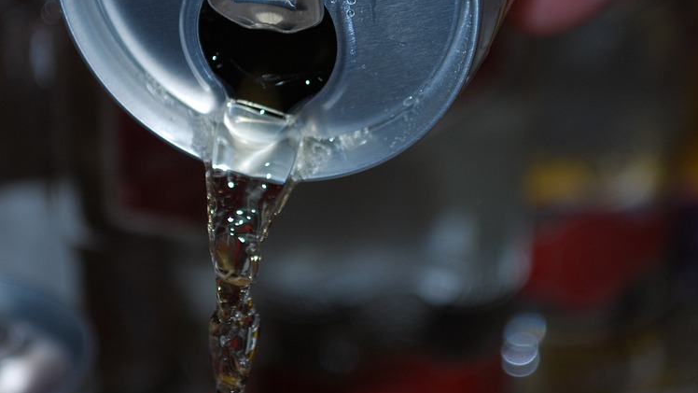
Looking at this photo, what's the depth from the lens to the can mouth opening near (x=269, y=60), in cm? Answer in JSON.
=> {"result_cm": 24.1}
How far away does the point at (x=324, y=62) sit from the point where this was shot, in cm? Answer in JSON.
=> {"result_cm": 23.8}
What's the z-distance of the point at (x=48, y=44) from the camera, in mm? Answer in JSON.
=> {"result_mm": 360}
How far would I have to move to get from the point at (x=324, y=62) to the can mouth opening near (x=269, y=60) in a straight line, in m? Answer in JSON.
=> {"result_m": 0.008}
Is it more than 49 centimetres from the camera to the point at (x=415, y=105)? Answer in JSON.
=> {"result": false}
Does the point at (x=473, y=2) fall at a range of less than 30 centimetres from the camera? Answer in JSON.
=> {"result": true}
